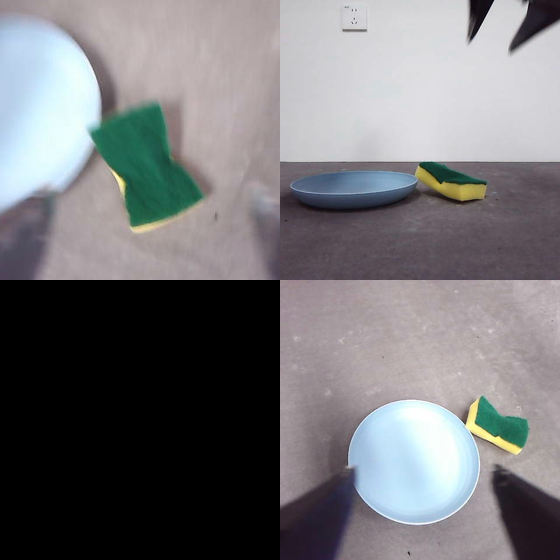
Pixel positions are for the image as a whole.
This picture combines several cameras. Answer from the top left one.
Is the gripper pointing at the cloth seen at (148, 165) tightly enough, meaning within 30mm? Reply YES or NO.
NO.
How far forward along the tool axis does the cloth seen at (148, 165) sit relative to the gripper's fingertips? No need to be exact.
Approximately 178mm.
